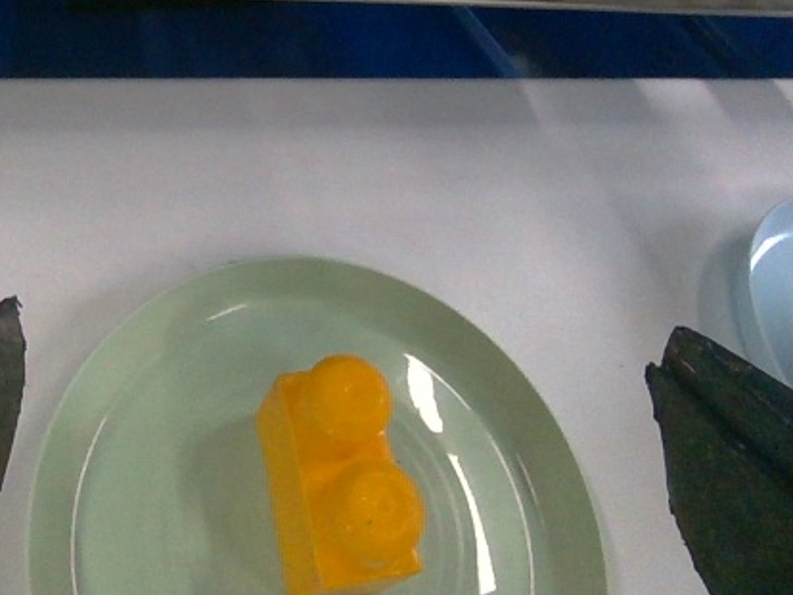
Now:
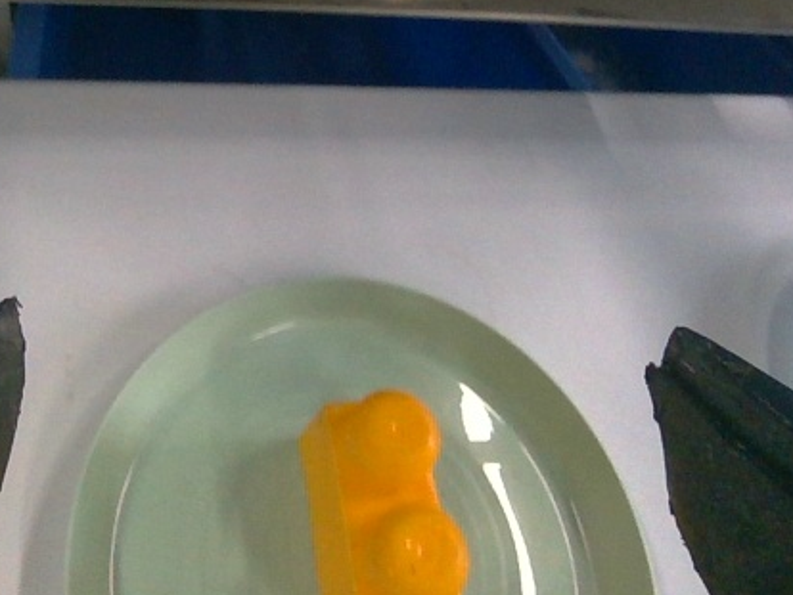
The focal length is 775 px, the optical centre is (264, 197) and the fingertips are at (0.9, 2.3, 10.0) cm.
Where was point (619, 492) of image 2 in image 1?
[565, 450]
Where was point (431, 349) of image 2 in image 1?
[380, 322]
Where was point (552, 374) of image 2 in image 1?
[497, 341]
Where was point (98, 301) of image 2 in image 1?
[50, 292]
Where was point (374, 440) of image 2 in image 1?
[328, 404]
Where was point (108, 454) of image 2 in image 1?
[64, 441]
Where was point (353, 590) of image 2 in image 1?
[314, 552]
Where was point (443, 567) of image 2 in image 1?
[399, 517]
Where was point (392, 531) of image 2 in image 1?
[348, 489]
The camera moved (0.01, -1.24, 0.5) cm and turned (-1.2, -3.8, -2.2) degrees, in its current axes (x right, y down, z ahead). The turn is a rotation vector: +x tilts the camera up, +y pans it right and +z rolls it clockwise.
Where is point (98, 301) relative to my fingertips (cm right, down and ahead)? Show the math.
In image 1: (50, 292)
Lens distortion: small
With the camera's turn undone = (50, 292) rotated by (1.2, 3.8, 2.2) degrees = (102, 267)
Disparity in y = 267 − 301 = -34 px
Pixels from centre = 267 − 197 = 70 px
Depth = (focal length × move down − pixels from centre × move ahead) ÷ disparity = (775 × (-1.24) − 70 × 0.5) ÷ (-34) = (-961 − 35) ÷ (-34) = -996 ÷ (-34) = 29.3 cm
Right of the camera = (x − centre x) × depth ÷ focal length = (98 − 264) × 29.3 ÷ 775 = -6.3 cm
Down from the camera = (y − centre y) × depth ÷ focal length = (301 − 197) × 29.3 ÷ 775 = 3.9 cm
From the fingertips = (right, down, depth) − fingertips = (-6.3, 3.9, 29.3) − (0.9, 2.3, 10.0) = (-7.2, 1.6, 19.3) cm
Would the fingertips close on that exact spot? no
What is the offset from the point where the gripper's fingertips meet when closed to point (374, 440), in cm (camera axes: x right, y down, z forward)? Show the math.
In image 1: (328, 404)
Lens distortion: small
With the camera's turn undone = (328, 404) rotated by (1.2, 3.8, 2.2) degrees = (372, 391)
Disparity in y = 391 − 440 = -49 px
Pixels from centre = 391 − 197 = 194 px
Depth = (focal length × move down − pixels from centre × move ahead) ÷ disparity = (775 × (-1.24) − 194 × 0.5) ÷ (-49) = (-961 − 97) ÷ (-49) = -1058 ÷ (-49) = 21.6 cm
Right of the camera = (x − centre x) × depth ÷ focal length = (374 − 264) × 21.6 ÷ 775 = 3.1 cm
Down from the camera = (y − centre y) × depth ÷ focal length = (440 − 197) × 21.6 ÷ 775 = 6.8 cm
From the fingertips = (right, down, depth) − fingertips = (3.1, 6.8, 21.6) − (0.9, 2.3, 10.0) = (2.2, 4.5, 11.6) cm
Would the fingertips close on that exact spot? no
